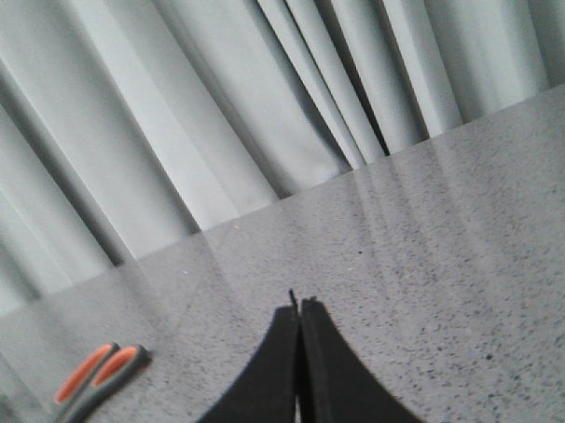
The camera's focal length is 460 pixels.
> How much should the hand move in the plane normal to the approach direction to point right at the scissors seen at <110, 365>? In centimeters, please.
The gripper should go 15.6 centimeters to the left and 18.1 centimeters down.
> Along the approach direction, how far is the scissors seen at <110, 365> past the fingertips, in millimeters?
Around 217 millimeters to go.
